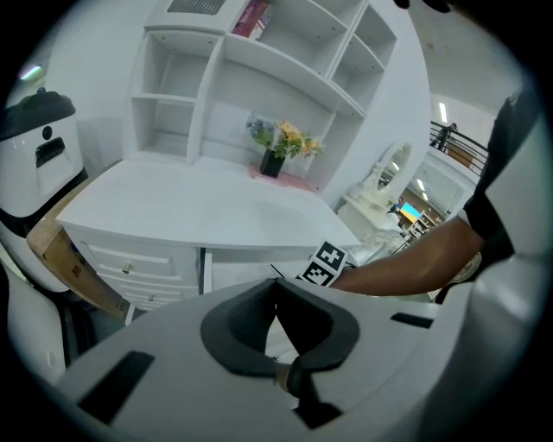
> Find the depth of point 211,240. (in cm) Digits only.
25.6
> Find the depth of point 270,163. (in cm) Digits only.
61.1
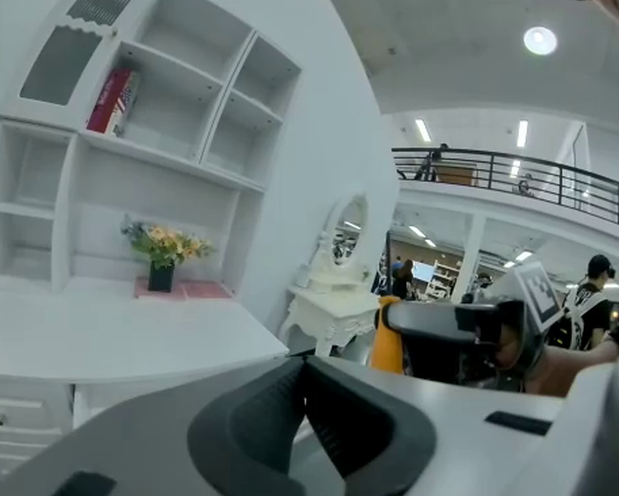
> Find the depth of point 198,243. (in cm) Digits only.
66.8
> Find the depth of point 218,83. (in cm) Digits only.
60.6
